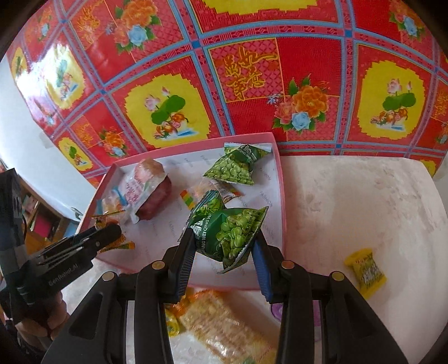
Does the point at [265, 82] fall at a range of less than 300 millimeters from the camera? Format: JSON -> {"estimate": true}
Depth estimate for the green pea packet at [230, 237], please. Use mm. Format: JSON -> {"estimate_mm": 110}
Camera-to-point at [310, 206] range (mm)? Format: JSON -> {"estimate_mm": 166}
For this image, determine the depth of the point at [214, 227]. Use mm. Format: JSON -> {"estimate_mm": 114}
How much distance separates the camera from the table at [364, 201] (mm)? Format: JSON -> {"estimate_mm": 145}
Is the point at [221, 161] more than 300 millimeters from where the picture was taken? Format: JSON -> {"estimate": false}
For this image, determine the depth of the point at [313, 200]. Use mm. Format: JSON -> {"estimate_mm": 169}
